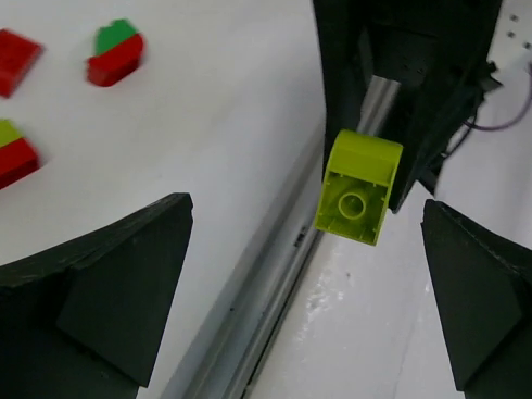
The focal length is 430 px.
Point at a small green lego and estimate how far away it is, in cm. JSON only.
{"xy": [363, 161], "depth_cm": 20.1}
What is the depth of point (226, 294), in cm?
40.3
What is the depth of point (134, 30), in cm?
42.0
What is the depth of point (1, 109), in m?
0.363
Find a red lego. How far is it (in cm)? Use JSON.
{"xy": [9, 57], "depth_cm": 36.5}
